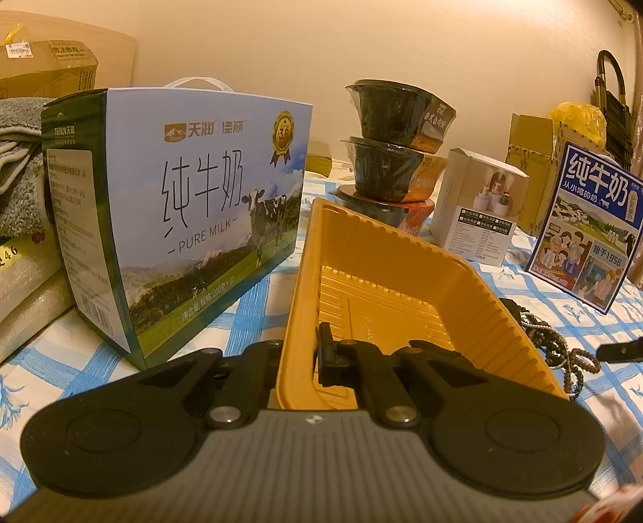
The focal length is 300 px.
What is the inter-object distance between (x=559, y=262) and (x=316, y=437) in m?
0.62

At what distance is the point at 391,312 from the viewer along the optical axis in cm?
29.6

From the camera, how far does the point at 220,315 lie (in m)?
0.28

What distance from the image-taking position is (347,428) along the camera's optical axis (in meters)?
0.05

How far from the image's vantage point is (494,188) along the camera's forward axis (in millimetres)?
437

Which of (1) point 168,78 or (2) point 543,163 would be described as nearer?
(2) point 543,163

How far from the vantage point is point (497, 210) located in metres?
0.45

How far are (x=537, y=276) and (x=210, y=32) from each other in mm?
1368

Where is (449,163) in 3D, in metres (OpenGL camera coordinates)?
(0.257, 0.172, -0.508)

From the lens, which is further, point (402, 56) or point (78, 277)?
point (402, 56)

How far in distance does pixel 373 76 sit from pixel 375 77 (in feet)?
0.04

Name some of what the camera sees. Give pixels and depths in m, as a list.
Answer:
- pure-milk carton (181,209): 0.189 m
- yellow plastic tray (386,277): 0.341 m

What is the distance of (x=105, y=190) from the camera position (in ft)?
0.42

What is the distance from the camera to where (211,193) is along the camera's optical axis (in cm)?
21.5

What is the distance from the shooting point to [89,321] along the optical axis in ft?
0.69

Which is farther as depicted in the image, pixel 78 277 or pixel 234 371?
pixel 78 277

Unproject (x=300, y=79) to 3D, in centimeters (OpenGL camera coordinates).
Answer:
(-5.2, 70.2, -105.2)

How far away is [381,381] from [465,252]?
0.49 m
